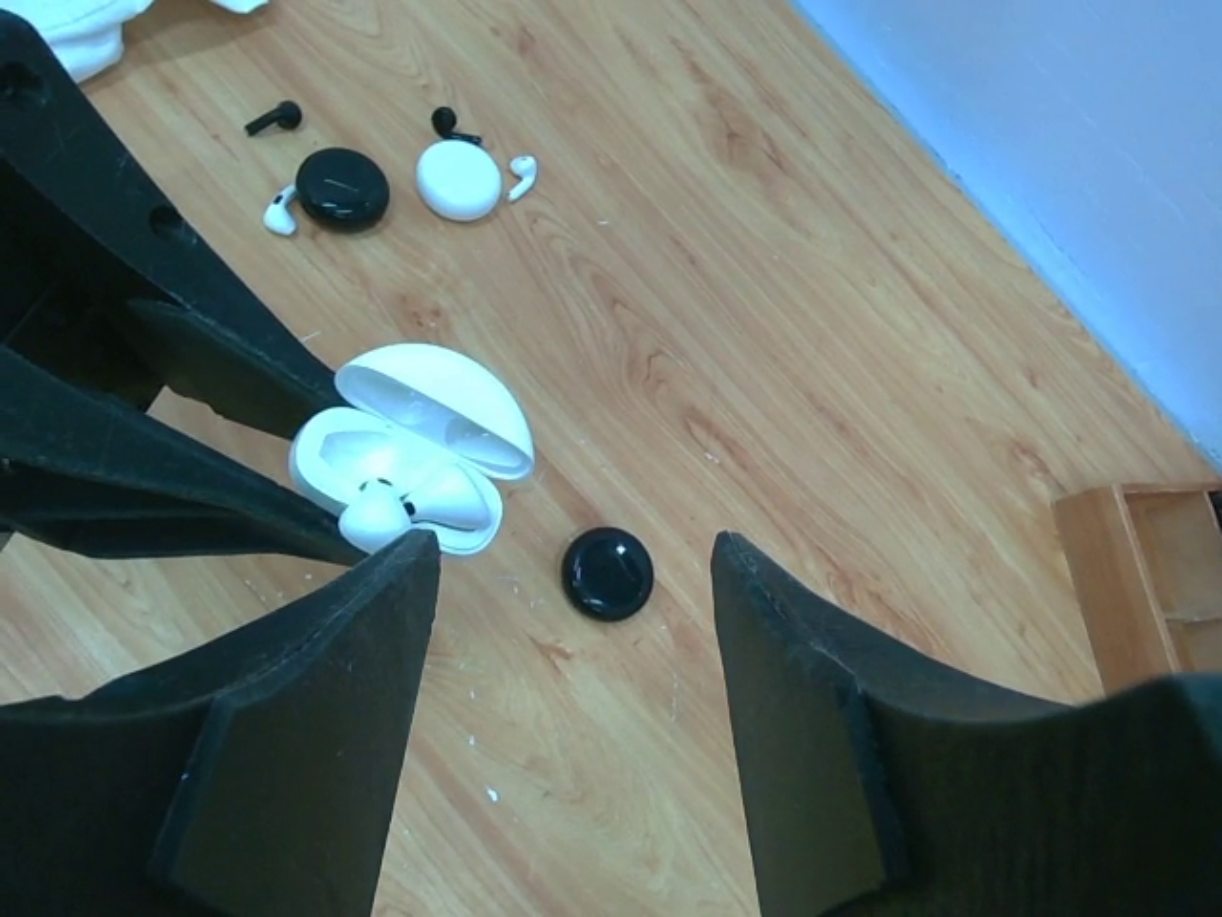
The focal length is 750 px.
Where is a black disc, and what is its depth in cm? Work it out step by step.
Location: (604, 568)
Edges: (562, 574), (653, 574)
Size in pixels = 653 − 562 = 91 px
True size ≈ 4.8 cm
Distance from the camera = focal length × true size / size in pixels = 750 × 4.8 / 91 = 39.6 cm
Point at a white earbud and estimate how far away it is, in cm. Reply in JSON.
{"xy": [524, 167], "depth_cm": 45.6}
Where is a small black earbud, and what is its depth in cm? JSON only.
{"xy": [443, 115], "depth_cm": 44.3}
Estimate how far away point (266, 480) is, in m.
0.16
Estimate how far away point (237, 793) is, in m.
0.07
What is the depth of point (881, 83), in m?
0.62
